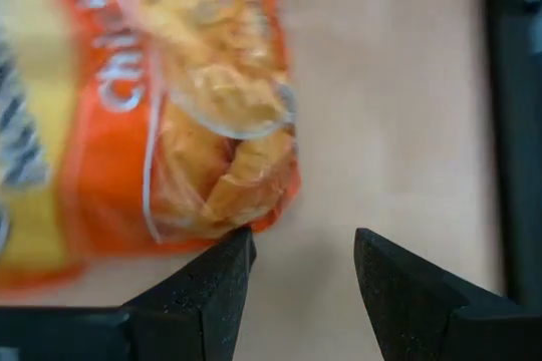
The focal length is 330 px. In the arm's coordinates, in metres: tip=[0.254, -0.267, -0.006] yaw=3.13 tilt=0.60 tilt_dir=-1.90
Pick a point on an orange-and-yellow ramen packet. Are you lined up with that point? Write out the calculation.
Orange-and-yellow ramen packet: pixel (102, 165)
Spot straight below the gripper: (296, 241)
Error right in the image ≈ -0.060 m
Error up in the image ≈ 0.019 m
Image right, in the arm's axes = (cos(yaw), sin(yaw)) = (cos(3.13), sin(3.13)) = (-1.000, 0.012)
Image up, in the arm's axes = (-sin(yaw), cos(yaw)) = (-0.012, -1.000)
Move = error right * image right + error up * image up = -0.060 * (-1.000, 0.012) + 0.019 * (-0.012, -1.000) = (0.060, -0.020) m
Goal = tip + move = (0.254, -0.267) + (0.060, -0.020) = (0.314, -0.287) m
Length of the move = sqrt(0.060^2 + (-0.020)^2) = 0.063 m
Lined up (within 0.02 m)? 0.063 >= 0.02, so no
